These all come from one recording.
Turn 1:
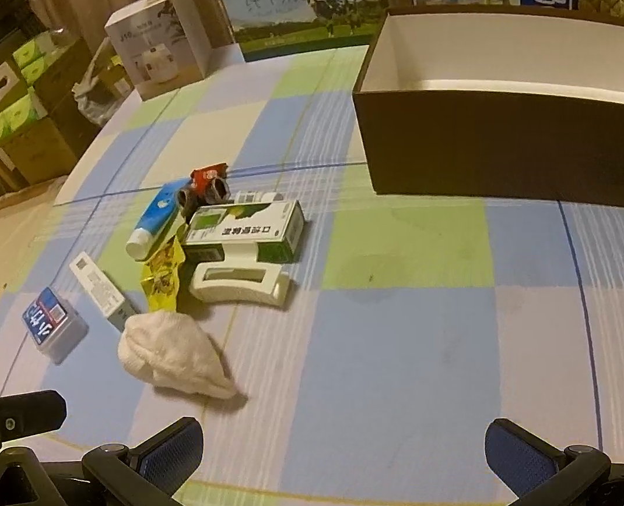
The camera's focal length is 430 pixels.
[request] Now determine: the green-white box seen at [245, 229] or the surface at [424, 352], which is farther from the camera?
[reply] green-white box seen at [245, 229]
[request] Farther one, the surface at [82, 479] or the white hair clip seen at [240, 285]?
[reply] white hair clip seen at [240, 285]
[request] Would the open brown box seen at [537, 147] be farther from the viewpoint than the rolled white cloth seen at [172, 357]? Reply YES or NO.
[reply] YES
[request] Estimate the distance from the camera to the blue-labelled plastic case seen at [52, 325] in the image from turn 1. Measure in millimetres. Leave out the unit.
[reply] 398
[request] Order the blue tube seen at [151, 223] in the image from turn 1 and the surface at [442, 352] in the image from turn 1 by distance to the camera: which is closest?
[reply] surface at [442, 352] in the image from turn 1
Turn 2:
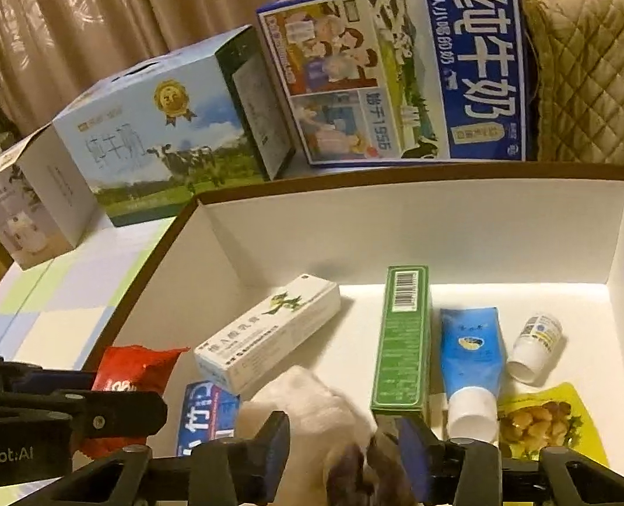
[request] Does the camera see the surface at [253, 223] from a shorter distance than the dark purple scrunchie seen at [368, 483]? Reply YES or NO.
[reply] NO
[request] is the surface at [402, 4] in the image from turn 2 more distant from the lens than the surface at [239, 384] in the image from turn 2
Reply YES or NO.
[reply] YES
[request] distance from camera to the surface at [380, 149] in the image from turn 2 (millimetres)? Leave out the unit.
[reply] 516
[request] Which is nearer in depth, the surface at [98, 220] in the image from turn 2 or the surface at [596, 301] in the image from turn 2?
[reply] surface at [596, 301] in the image from turn 2
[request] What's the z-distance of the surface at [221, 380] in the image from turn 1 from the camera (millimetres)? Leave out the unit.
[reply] 308
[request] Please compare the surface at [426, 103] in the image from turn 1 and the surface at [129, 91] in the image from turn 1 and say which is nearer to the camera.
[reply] surface at [426, 103] in the image from turn 1
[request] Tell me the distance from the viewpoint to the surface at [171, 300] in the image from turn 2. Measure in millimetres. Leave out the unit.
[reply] 324
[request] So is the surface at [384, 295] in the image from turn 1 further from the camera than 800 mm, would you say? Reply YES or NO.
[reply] NO
